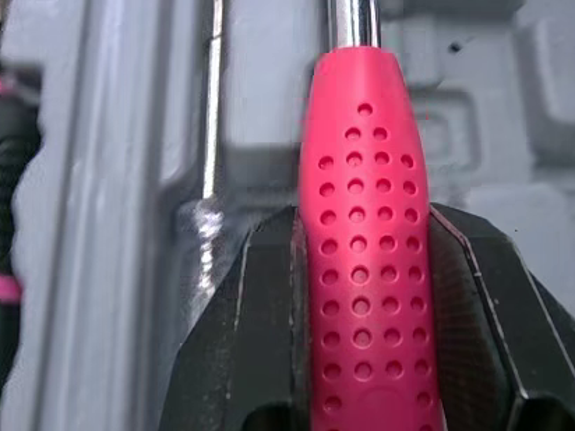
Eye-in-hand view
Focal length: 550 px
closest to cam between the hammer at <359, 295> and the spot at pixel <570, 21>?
the hammer at <359, 295>

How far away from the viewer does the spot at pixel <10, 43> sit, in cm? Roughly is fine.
11 cm

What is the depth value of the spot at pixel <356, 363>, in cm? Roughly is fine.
8 cm

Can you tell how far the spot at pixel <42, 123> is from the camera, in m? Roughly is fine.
0.11 m

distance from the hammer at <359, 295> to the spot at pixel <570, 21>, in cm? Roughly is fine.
9 cm

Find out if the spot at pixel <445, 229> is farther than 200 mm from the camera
no

